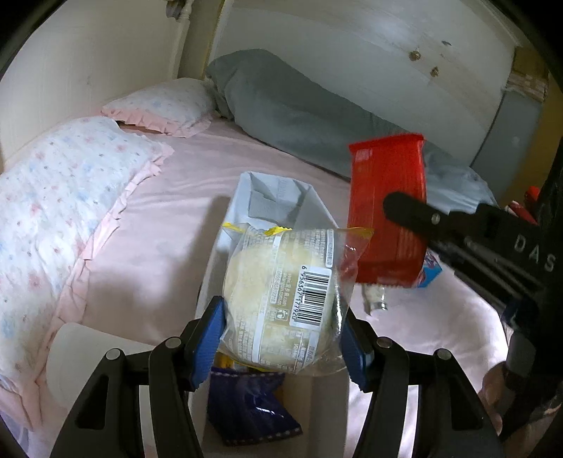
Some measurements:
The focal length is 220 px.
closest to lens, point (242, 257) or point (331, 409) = point (242, 257)
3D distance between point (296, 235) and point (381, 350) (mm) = 72
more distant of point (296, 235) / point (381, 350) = point (296, 235)
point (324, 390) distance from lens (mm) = 159
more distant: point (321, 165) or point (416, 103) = point (416, 103)
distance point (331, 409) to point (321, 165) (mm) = 620
